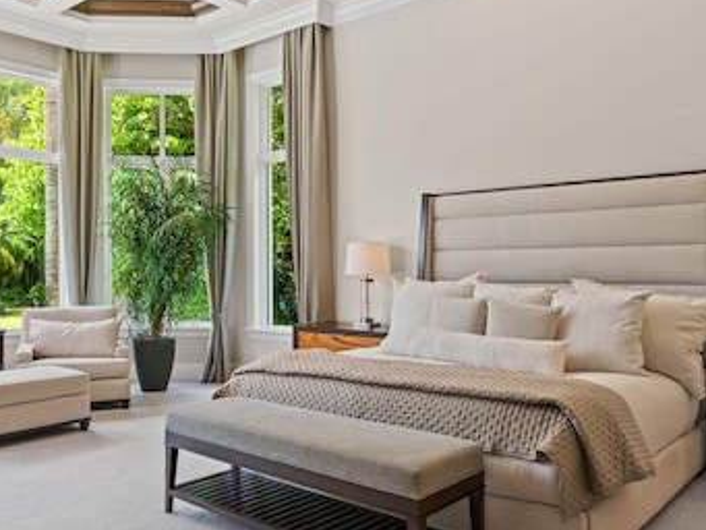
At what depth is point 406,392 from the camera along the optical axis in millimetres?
2958

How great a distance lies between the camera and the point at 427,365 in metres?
3.46

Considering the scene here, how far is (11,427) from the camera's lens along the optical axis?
14.4 ft

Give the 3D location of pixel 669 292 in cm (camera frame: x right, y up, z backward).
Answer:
(193, -17, -411)

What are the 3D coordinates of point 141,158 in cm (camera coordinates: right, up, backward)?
(-224, 113, -711)

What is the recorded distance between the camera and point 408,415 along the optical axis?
113 inches

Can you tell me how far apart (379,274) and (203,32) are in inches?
127

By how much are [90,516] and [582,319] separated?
2.72 meters

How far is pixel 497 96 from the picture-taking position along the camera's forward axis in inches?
202

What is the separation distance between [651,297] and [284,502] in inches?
92.0

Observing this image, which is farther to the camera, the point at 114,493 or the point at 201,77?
the point at 201,77

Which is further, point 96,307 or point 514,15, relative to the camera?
point 96,307

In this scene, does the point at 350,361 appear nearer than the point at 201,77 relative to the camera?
Yes

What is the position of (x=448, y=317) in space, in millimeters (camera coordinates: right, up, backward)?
(570, -319, -4033)

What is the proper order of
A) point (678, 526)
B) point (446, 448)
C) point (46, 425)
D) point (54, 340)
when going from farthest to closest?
1. point (54, 340)
2. point (46, 425)
3. point (678, 526)
4. point (446, 448)

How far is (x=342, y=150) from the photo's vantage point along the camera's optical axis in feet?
20.2

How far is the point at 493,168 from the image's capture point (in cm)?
516

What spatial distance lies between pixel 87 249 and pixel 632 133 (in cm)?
511

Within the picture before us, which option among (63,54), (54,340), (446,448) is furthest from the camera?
(63,54)

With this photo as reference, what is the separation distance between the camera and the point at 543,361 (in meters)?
3.40

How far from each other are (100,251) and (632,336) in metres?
5.25

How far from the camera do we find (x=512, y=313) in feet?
12.4

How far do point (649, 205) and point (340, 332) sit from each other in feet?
7.80
